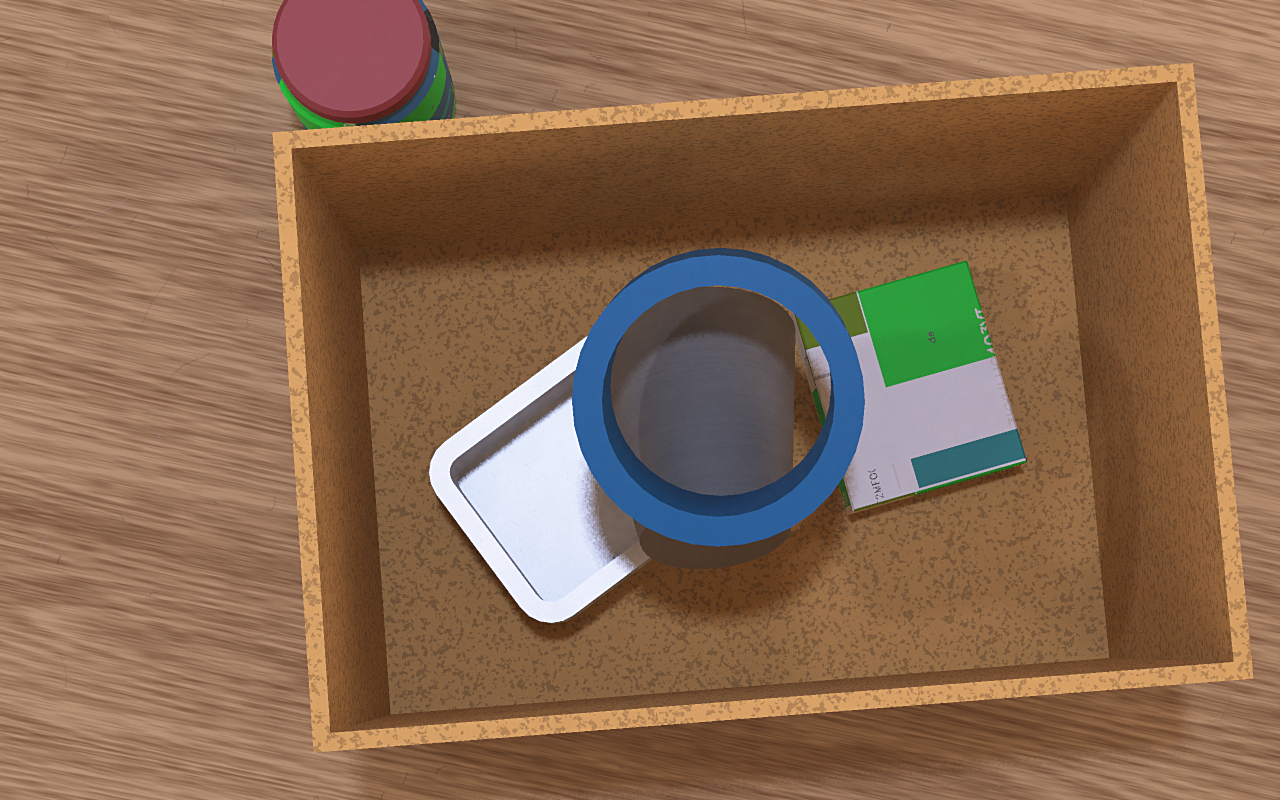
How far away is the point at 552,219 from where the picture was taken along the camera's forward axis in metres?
1.036

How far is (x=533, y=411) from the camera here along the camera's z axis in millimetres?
1044

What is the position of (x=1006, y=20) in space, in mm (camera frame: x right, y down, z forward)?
(151, -156, 1084)

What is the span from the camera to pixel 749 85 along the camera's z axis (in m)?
1.081

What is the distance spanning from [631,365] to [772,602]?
6.29 inches

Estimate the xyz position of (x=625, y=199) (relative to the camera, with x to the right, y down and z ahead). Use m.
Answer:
(-0.006, -0.076, 1.003)

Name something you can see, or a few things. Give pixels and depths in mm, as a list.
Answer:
- cup (708, 405): 926 mm

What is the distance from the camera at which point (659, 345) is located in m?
0.937

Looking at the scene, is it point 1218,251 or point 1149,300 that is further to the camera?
point 1218,251

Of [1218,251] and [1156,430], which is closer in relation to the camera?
[1156,430]

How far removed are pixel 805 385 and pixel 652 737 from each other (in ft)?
0.506

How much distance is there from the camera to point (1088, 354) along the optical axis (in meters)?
1.051

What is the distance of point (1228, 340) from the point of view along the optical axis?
107.2 centimetres

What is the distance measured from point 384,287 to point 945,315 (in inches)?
8.91

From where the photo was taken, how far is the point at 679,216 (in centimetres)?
105.3

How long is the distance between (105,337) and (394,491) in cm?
13.4

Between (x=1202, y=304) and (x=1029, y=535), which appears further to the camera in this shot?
(x=1029, y=535)

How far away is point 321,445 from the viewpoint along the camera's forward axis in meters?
0.876
